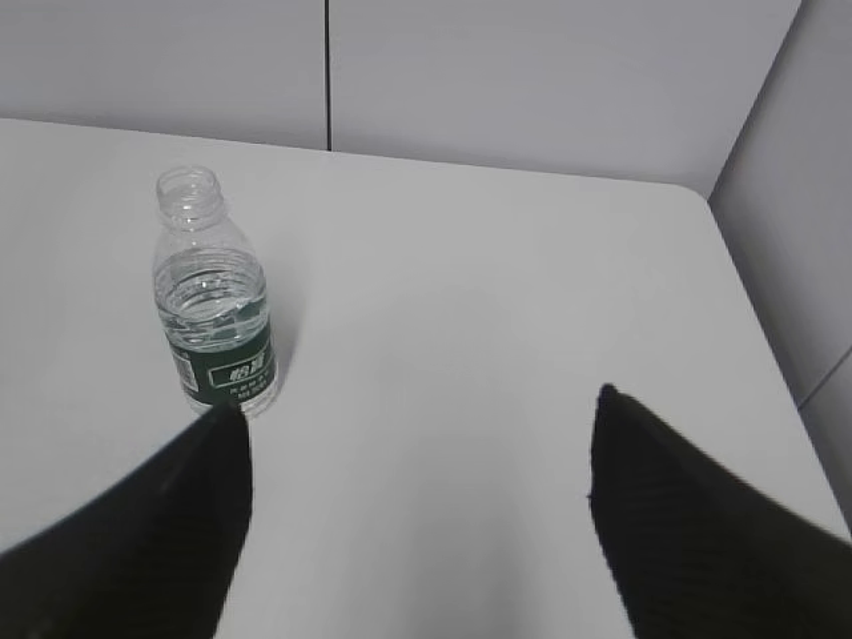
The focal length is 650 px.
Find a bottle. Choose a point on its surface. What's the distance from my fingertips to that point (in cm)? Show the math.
Where the fingertips would meet: at (422, 432), depth ≈ 12.1 cm
Bottle: at (208, 273), depth ≈ 34.2 cm
Forward = object depth - fingertip depth = 34.2 - 12.1 = 22.1 cm
Right of the fingertips ≈ -11.4 cm
Down from the fingertips ≈ -3.7 cm
Distance = √(forward² + right² + down²) = √(22.1² + (-11.4)² + (-3.7)²) = 25.1 cm
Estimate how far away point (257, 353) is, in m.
0.38
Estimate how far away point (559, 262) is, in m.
0.56
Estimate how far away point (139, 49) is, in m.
0.61
